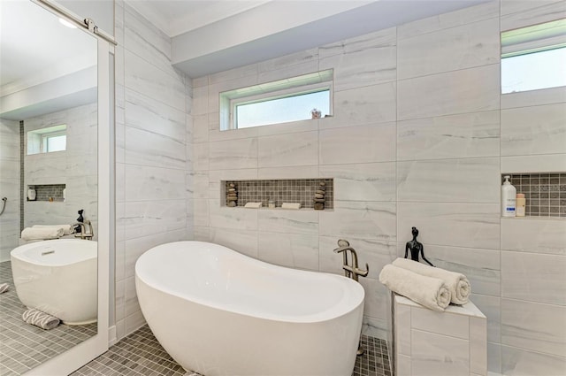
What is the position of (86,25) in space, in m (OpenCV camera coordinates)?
(-1.33, -1.10, 1.57)

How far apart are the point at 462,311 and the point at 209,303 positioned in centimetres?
129

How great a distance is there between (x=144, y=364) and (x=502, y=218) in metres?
2.50

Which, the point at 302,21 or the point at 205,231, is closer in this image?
the point at 302,21

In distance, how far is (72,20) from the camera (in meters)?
1.49

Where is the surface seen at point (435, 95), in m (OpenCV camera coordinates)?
(1.08, -0.65, 1.64)

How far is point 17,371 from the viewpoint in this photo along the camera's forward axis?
1237 mm

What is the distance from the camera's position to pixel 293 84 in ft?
7.36

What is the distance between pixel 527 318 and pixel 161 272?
2.47m

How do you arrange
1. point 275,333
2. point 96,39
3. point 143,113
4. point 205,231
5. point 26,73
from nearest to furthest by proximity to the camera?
point 275,333 → point 26,73 → point 96,39 → point 143,113 → point 205,231

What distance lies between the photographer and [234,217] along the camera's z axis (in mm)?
2328

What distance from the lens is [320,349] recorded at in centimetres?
106

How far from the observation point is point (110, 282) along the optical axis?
5.74 feet

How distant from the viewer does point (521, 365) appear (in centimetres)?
144

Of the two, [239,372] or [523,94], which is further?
[523,94]

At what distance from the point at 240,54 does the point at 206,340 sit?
7.13 ft

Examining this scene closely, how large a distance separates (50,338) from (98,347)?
33 centimetres

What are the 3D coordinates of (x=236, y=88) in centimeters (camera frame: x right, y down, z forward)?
(-47, -100, 233)

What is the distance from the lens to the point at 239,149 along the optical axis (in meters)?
2.30

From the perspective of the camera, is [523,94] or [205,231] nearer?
[523,94]

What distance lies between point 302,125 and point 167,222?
5.10 feet

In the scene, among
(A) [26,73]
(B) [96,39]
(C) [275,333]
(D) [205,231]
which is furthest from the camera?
(D) [205,231]

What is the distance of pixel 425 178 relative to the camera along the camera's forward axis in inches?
65.4
